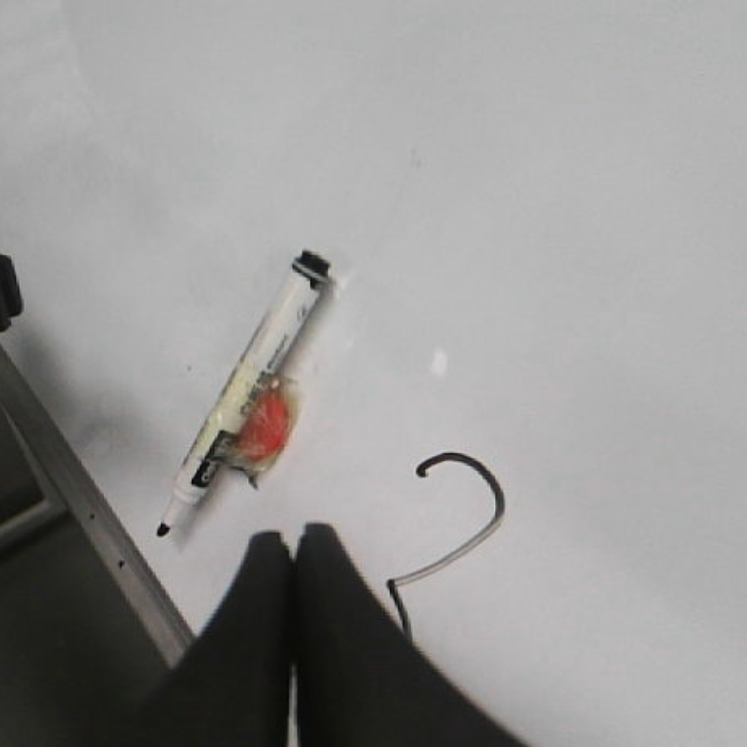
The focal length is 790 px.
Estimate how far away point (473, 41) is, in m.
0.307
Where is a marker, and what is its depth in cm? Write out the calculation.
Location: (291, 309)
Endpoints: (164, 534), (319, 256)
Span in the image = √((319 - 164)² + (534 - 256)²) = 318 px
Real span ≈ 14.0 cm
Depth = focal length · real span / span in the image = 790 · 14.0 / 318 = 34.8 cm
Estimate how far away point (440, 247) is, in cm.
30.5
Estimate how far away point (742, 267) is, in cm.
23.8
